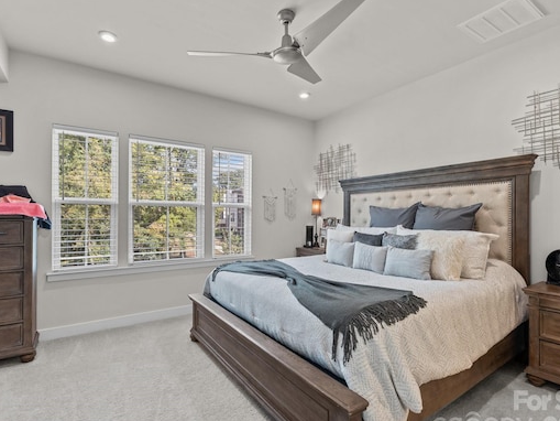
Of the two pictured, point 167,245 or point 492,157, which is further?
point 167,245

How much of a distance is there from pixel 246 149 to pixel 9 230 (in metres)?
2.84

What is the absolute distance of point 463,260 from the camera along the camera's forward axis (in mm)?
2490

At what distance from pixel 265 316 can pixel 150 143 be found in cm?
275

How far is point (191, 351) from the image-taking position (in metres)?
2.83

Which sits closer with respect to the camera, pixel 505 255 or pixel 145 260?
pixel 505 255

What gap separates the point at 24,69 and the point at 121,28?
1222 mm

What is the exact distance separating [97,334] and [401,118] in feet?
14.2

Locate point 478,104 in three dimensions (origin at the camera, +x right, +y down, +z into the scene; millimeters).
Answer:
(2011, -1075, 3207)

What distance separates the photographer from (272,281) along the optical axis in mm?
2246

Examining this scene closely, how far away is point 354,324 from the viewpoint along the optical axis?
147 centimetres

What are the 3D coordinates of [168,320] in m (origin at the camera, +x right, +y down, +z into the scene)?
(-1.36, 1.34, 3.70)

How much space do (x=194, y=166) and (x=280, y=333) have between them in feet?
9.21

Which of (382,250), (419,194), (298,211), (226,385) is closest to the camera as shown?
(226,385)

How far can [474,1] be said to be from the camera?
2382 millimetres

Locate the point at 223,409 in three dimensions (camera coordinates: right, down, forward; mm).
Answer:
(-368, 1298, 1968)

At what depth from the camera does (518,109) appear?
2918 millimetres

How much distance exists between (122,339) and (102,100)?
259cm

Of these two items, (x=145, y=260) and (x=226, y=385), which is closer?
(x=226, y=385)

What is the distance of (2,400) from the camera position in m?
2.04

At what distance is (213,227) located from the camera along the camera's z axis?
4203mm

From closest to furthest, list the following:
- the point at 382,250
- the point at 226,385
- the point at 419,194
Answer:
the point at 226,385, the point at 382,250, the point at 419,194

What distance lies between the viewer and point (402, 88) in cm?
392
